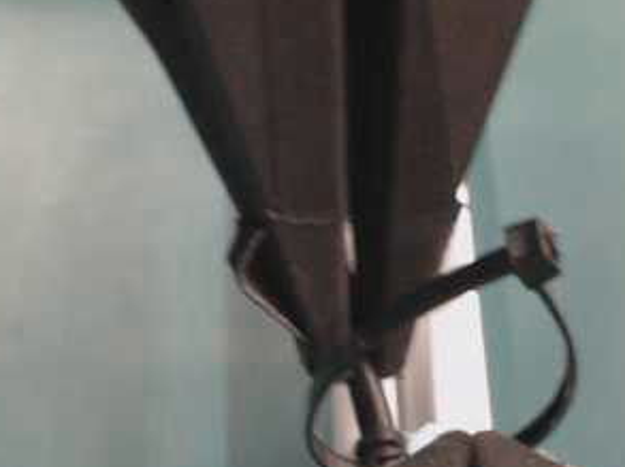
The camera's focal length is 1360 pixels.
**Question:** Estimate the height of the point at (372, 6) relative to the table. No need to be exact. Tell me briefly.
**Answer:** It's 11 centimeters up.

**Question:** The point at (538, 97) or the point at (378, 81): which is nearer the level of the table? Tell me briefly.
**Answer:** It's the point at (538, 97).

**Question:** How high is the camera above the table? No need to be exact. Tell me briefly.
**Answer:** It's 25 centimeters up.

